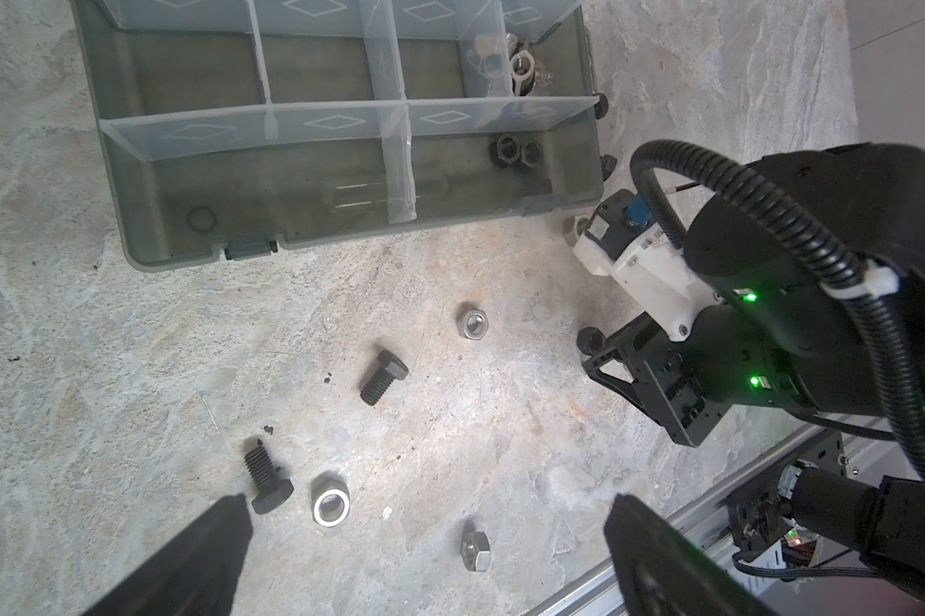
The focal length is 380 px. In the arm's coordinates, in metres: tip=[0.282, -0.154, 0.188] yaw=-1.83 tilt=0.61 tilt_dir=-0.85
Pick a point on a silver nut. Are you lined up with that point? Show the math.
Silver nut: pixel (475, 543)
Spot straight below the gripper: (328, 380)
Gap right in the picture ≈ 0.107 m
Gap up in the picture ≈ -0.118 m
Picture right, in the arm's axes = (cos(yaw), sin(yaw)) = (cos(-1.83), sin(-1.83)) = (-0.256, -0.967)
Picture up, in the arm's axes = (-sin(yaw), cos(yaw)) = (0.967, -0.256)
Move = gap right × picture right + gap up × picture up = 0.107 × (-0.256, -0.967) + (-0.118) × (0.967, -0.256) = (-0.141, -0.073) m
Goal = tip + move = (0.282, -0.154) + (-0.141, -0.073) = (0.141, -0.227) m
Distance to move = √((-0.141)² + (-0.073)²) = 0.159 m
Lined up (within 0.02 m)? 0.159 ≥ 0.02, so no
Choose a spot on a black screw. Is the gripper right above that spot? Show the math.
Black screw: pixel (273, 488)
Spot straight below the gripper: (328, 380)
Gap right in the picture ≈ -0.035 m
Gap up in the picture ≈ -0.057 m
Picture right, in the arm's axes = (cos(yaw), sin(yaw)) = (cos(-1.83), sin(-1.83)) = (-0.256, -0.967)
Picture up, in the arm's axes = (-sin(yaw), cos(yaw)) = (0.967, -0.256)
Move = gap right × picture right + gap up × picture up = -0.035 × (-0.256, -0.967) + (-0.057) × (0.967, -0.256) = (-0.046, 0.048) m
Goal = tip + move = (0.282, -0.154) + (-0.046, 0.048) = (0.236, -0.106) m
Distance to move = √((-0.046)² + 0.048²) = 0.066 m
Lined up (within 0.02 m)? 0.066 ≥ 0.02, so no
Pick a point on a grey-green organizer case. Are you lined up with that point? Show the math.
Grey-green organizer case: pixel (300, 75)
Spot straight below the gripper: (328, 380)
Gap right in the picture ≈ -0.021 m
Gap up in the picture ≈ 0.189 m
Picture right, in the arm's axes = (cos(yaw), sin(yaw)) = (cos(-1.83), sin(-1.83)) = (-0.256, -0.967)
Picture up, in the arm's axes = (-sin(yaw), cos(yaw)) = (0.967, -0.256)
Move = gap right × picture right + gap up × picture up = -0.021 × (-0.256, -0.967) + 0.189 × (0.967, -0.256) = (0.188, -0.028) m
Goal = tip + move = (0.282, -0.154) + (0.188, -0.028) = (0.470, -0.182) m
Distance to move = √(0.188² + (-0.028)²) = 0.190 m
Lined up (within 0.02 m)? 0.190 ≥ 0.02, so no
